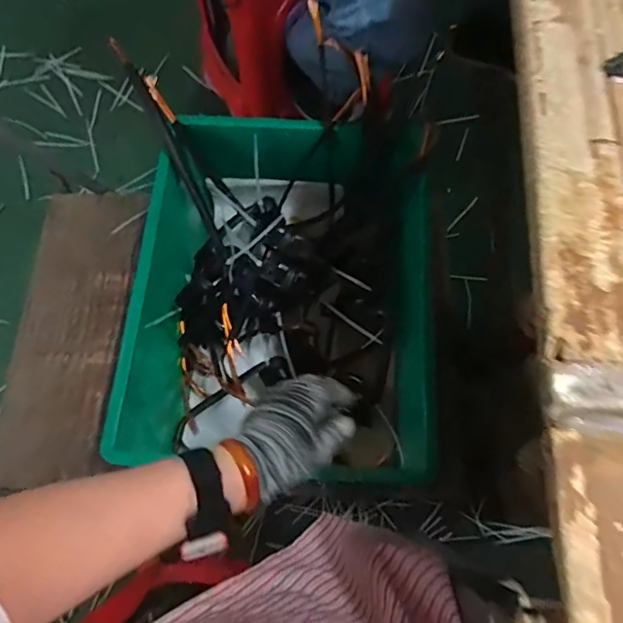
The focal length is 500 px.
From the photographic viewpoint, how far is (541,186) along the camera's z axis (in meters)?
0.32

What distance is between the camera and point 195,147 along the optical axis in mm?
785

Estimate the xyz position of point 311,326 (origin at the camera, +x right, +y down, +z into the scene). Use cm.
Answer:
(0.1, 2.5, 82.6)

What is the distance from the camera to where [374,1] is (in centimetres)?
64.3

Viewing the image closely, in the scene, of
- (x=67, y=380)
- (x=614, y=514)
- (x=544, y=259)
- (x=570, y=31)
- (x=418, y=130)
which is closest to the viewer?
(x=614, y=514)

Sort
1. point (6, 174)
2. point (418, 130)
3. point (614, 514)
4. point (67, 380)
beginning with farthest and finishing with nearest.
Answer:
point (6, 174), point (67, 380), point (418, 130), point (614, 514)

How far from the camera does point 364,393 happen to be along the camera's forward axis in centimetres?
79.3

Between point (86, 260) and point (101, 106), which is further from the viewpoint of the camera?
point (101, 106)

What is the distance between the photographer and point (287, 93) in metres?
1.01

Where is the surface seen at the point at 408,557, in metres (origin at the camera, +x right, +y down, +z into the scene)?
(0.086, 0.218, 0.441)

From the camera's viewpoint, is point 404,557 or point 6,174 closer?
point 404,557

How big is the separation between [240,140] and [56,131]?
676 millimetres

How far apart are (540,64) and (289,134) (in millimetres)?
472

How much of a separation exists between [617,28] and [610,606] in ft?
1.24

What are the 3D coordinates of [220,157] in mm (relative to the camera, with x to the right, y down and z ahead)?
(-146, -247, 799)

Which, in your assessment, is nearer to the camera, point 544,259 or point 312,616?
point 544,259

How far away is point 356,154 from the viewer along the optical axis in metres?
0.81

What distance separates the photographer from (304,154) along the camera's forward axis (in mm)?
794

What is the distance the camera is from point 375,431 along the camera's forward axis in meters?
0.77

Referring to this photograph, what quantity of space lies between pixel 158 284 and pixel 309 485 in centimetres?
48.8

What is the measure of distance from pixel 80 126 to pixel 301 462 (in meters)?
1.12

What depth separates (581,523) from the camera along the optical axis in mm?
258

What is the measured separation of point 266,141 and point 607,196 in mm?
563
